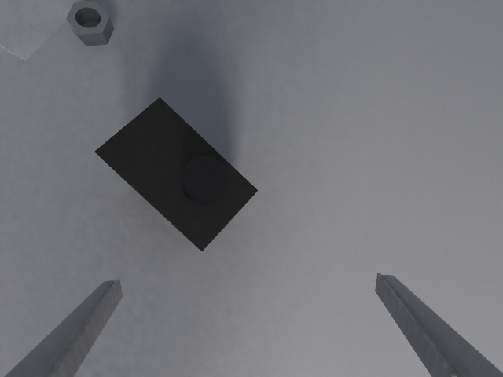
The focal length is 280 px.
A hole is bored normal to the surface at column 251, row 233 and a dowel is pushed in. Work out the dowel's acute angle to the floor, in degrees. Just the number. 90
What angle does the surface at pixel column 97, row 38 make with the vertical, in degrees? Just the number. 0
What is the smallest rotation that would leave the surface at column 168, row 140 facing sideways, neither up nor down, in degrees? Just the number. 90
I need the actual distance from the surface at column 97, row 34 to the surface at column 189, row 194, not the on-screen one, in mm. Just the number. 169
